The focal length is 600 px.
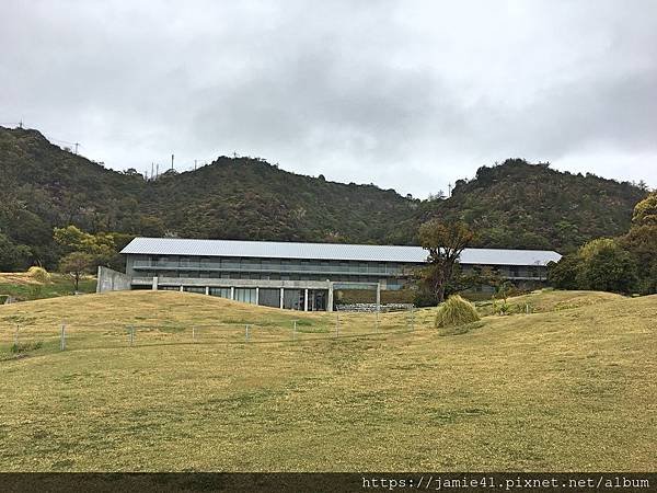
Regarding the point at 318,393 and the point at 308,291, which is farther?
the point at 308,291

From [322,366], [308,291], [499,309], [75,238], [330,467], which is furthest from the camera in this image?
[75,238]

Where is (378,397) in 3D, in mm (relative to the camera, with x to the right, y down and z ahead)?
(1074, 3246, 12953)

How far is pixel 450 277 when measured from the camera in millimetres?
55344

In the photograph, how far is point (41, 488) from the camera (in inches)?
296

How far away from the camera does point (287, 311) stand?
131 ft

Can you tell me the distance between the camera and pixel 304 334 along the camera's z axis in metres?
27.4

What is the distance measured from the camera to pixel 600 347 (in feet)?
53.6

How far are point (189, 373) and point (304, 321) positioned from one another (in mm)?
17432

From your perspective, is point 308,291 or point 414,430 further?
point 308,291

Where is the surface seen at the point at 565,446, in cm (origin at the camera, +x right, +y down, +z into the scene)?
(338, 285, 857)

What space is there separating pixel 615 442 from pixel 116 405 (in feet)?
31.3

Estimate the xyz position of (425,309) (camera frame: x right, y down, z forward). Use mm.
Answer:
(6945, 4512, 43062)

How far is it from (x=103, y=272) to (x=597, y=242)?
1748 inches

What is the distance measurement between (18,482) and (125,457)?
1504mm

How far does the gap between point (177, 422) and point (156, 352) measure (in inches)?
398

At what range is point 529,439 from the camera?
8.97m

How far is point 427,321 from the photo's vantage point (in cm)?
3164

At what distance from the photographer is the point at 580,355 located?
1580cm

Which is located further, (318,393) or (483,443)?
(318,393)

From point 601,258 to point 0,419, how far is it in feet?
150

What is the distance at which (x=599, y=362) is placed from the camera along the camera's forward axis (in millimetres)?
14602

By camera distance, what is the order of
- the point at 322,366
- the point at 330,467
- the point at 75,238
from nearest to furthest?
the point at 330,467
the point at 322,366
the point at 75,238
